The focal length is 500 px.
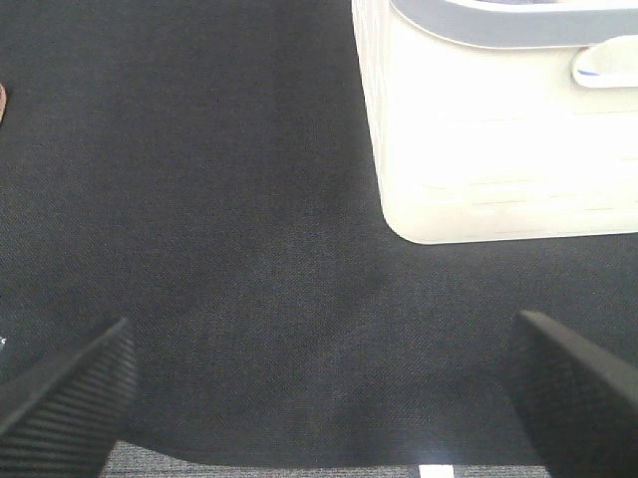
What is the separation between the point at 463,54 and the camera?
0.218 metres

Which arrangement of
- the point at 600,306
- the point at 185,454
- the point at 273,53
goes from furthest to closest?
the point at 273,53 > the point at 600,306 > the point at 185,454

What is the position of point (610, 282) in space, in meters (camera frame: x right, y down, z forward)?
(0.212, 0.044, 0.367)

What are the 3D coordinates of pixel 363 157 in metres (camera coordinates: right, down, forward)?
(0.038, -0.056, 0.433)

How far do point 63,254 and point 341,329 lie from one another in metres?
0.216

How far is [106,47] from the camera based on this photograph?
51.0 cm

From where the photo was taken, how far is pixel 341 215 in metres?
0.399

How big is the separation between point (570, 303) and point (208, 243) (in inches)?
10.57

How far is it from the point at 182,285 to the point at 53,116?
0.222 meters

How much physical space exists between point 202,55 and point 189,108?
0.075 metres

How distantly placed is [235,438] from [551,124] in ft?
0.835

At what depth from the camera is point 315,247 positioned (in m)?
0.383

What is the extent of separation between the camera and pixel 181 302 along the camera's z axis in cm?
35.7

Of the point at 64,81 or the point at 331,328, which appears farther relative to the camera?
the point at 64,81

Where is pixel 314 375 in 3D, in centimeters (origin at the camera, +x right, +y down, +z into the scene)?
(-0.3, 10.1, 32.9)

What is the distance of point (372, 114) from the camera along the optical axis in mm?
399

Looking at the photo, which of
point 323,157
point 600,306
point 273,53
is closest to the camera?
point 600,306

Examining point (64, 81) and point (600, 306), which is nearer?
point (600, 306)

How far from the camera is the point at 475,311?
0.355m

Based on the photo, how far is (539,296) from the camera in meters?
0.361

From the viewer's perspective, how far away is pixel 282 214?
399 millimetres

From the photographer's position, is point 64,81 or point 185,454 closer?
point 185,454

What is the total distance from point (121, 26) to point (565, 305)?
49.7 cm
